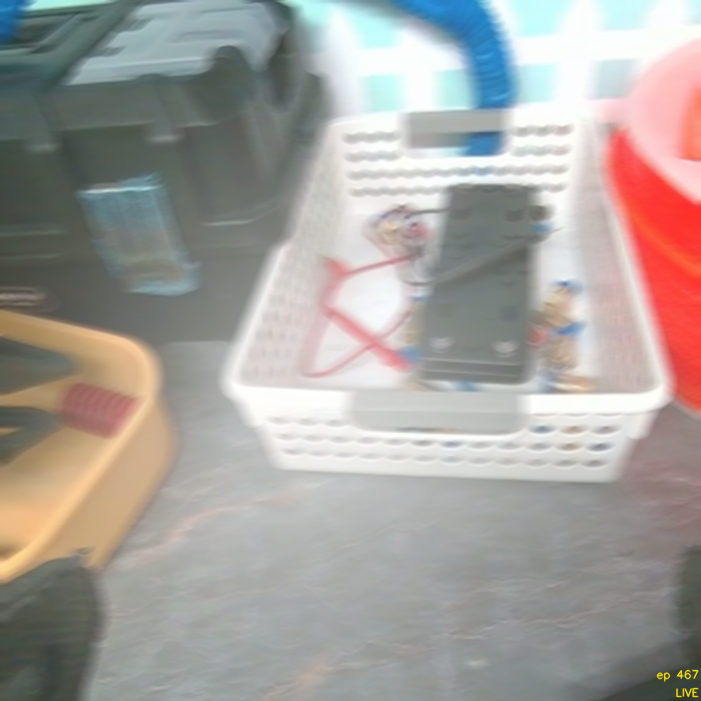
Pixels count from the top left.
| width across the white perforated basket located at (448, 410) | 201 mm |
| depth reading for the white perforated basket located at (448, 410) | 271 mm |
